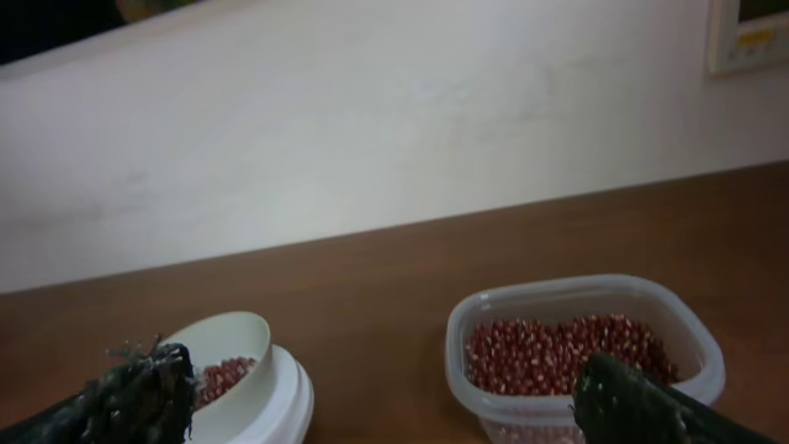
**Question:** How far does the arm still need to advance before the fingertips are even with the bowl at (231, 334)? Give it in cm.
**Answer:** 21.7 cm.

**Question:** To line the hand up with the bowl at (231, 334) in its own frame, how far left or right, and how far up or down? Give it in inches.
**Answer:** Left 5.8 in, then down 6.9 in.

